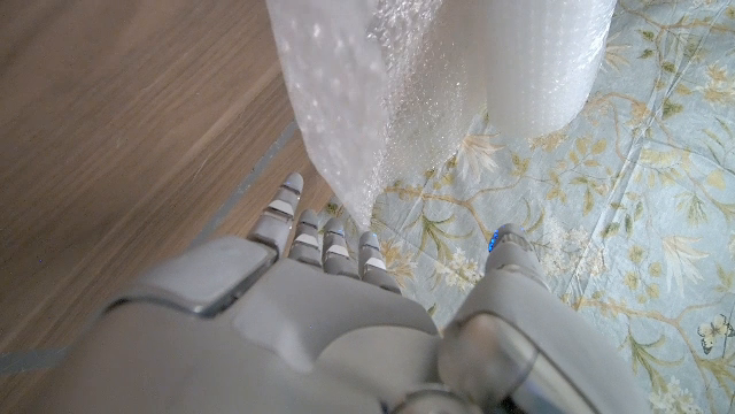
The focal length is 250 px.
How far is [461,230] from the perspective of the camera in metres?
0.54

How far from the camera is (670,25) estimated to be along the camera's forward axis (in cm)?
58.0

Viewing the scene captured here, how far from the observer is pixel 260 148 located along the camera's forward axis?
1.029 feet

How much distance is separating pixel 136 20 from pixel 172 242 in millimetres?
189

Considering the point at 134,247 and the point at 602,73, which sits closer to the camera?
the point at 134,247

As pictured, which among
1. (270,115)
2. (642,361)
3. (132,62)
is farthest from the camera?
(642,361)

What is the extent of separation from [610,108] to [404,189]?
47.1 cm

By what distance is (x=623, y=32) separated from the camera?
23.21 inches

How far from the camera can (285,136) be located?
0.34 meters

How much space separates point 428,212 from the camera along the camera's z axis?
0.56m

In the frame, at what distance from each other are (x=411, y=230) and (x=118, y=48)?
0.48 meters

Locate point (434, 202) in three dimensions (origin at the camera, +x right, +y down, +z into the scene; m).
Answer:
(0.138, -0.026, 0.562)

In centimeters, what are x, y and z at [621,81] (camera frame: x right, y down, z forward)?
(55.2, -27.5, 56.4)

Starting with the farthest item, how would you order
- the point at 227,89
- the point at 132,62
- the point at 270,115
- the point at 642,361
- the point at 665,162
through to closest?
1. the point at 665,162
2. the point at 642,361
3. the point at 270,115
4. the point at 227,89
5. the point at 132,62

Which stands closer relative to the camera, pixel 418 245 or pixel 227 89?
pixel 227 89

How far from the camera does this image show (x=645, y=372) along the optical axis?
0.47m

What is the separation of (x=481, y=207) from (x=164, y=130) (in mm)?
527

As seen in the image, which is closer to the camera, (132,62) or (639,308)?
(132,62)

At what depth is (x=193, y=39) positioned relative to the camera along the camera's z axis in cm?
19.4

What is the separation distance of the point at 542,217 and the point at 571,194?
7.4cm

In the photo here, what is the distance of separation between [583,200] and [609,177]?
71mm

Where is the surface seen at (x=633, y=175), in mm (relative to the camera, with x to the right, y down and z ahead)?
(536, -77, 524)

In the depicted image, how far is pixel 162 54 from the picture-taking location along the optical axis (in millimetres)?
181
